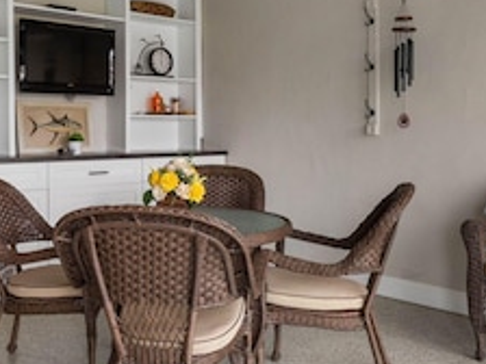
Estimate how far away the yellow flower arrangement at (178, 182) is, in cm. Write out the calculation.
Endpoints: (143, 191), (206, 191)
Physical size: about 30.0 cm
Apparent size = 206 - 143 = 63 px
Focal length: about 630 px
Distance from the camera = focal length * physical size / apparent size = 630 * 30.0 / 63 = 300.0 cm
